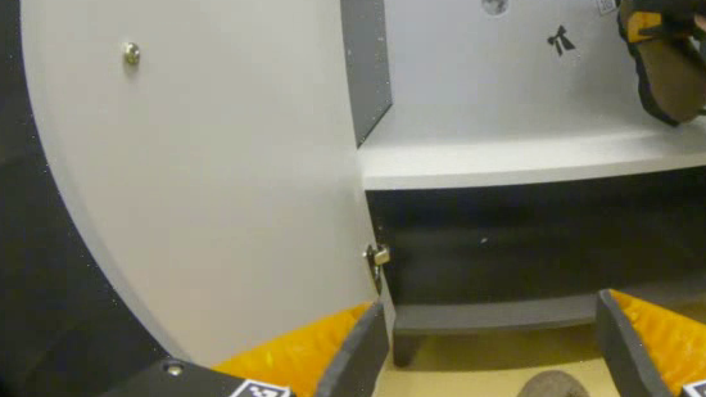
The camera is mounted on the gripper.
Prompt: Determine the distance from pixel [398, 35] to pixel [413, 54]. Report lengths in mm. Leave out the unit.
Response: 41

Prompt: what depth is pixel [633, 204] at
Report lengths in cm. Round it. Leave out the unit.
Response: 55

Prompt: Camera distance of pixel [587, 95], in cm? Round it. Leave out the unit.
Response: 53

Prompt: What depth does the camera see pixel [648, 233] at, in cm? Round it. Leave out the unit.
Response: 48

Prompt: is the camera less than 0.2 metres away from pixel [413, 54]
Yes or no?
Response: No

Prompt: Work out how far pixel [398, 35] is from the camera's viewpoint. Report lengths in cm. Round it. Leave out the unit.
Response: 57

